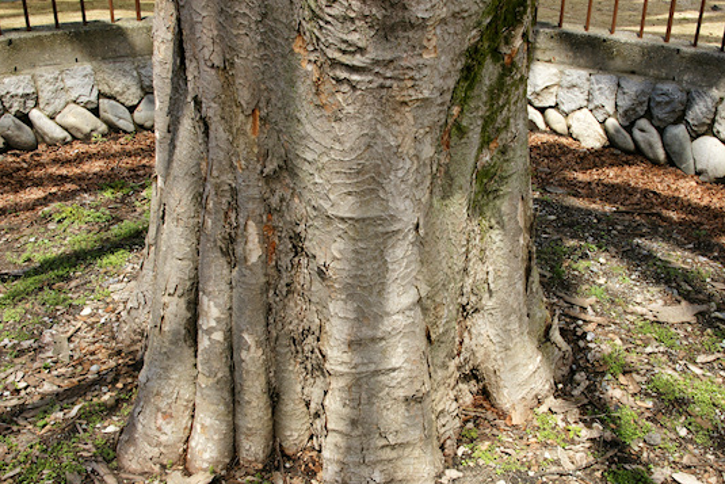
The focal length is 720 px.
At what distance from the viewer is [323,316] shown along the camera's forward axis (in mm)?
2489

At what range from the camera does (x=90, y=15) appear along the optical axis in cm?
735

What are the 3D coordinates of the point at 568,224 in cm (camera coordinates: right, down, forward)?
(136, -12, 469)

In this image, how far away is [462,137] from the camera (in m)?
2.54

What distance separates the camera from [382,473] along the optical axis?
2.55 meters

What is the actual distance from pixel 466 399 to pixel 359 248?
3.55 ft

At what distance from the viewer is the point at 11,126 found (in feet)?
18.5

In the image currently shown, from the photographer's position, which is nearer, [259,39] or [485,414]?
[259,39]

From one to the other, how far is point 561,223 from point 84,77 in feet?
12.9

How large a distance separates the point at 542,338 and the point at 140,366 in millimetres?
1853

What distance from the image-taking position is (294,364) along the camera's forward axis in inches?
106

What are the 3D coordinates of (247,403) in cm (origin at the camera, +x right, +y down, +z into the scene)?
(-43, 61, 269)

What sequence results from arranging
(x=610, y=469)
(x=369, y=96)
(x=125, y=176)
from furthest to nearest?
(x=125, y=176), (x=610, y=469), (x=369, y=96)

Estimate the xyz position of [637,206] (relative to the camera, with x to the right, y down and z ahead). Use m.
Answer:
(1.94, -0.25, 5.00)

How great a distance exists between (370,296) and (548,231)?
250 cm

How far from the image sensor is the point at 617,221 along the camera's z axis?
4.75 m

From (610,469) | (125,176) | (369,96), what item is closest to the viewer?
(369,96)

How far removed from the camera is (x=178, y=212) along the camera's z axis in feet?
8.79

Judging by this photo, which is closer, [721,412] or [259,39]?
[259,39]

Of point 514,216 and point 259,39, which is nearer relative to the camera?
point 259,39

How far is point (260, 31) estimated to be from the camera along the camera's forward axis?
2.23m

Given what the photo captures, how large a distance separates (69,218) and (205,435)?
2.52m

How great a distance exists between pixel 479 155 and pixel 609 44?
364 centimetres
